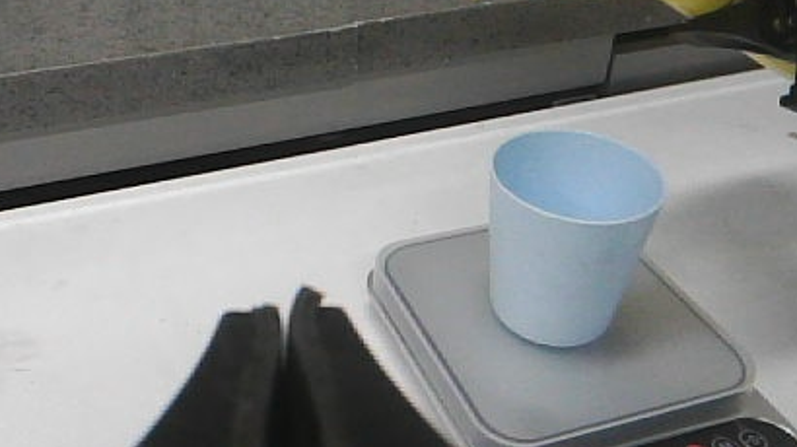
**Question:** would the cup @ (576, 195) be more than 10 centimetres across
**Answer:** No

